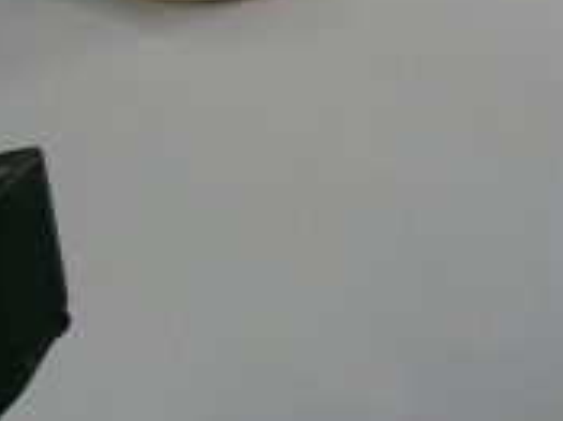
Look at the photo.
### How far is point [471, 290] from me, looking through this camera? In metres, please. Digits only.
0.192

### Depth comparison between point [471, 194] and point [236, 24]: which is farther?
point [236, 24]

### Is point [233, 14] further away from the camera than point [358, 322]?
yes

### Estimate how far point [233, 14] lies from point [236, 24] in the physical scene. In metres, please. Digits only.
0.013

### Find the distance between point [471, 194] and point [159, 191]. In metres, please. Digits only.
0.105

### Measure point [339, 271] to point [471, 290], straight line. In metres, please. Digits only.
0.038

